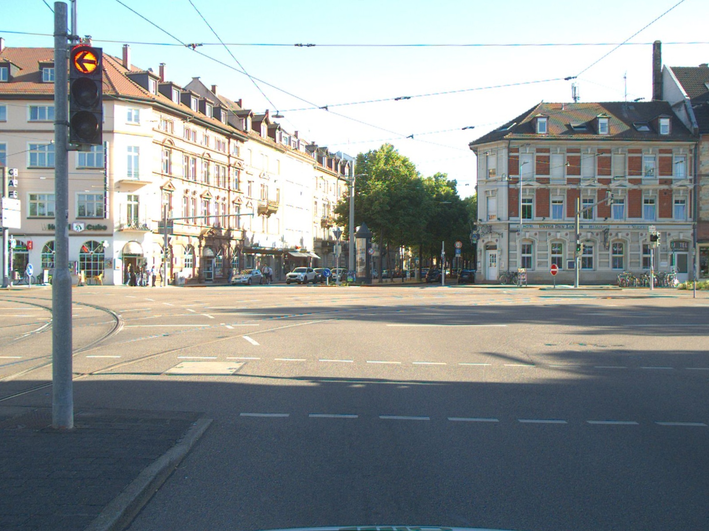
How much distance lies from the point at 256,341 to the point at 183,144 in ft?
179

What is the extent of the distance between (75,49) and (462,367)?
6657 mm

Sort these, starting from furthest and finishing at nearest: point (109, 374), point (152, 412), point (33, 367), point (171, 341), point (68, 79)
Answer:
point (171, 341), point (33, 367), point (109, 374), point (152, 412), point (68, 79)

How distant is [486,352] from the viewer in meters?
12.2

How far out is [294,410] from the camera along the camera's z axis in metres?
7.45

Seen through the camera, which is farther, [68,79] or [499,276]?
[499,276]

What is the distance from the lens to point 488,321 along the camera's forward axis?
58.8ft

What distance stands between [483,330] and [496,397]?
7.58 m

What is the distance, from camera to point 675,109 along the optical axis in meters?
61.0

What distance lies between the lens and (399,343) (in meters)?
13.1

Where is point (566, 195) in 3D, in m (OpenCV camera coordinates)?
(17.13, -5.44, 57.84)

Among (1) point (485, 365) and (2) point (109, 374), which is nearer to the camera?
(2) point (109, 374)

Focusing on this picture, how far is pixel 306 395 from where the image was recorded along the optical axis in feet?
26.4

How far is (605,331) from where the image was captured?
625 inches

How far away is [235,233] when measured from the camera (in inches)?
2928

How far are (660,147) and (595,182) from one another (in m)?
6.11

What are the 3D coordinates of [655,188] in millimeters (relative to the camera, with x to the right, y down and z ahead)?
(24392, -5994, 57903)

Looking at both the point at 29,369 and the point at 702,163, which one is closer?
the point at 29,369

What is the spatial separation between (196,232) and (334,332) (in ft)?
177

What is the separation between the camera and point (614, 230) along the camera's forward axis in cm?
5785

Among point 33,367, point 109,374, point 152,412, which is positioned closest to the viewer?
point 152,412

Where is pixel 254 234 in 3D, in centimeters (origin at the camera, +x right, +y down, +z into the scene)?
(-1104, -328, 7861)

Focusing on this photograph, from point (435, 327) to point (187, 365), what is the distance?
7501 mm
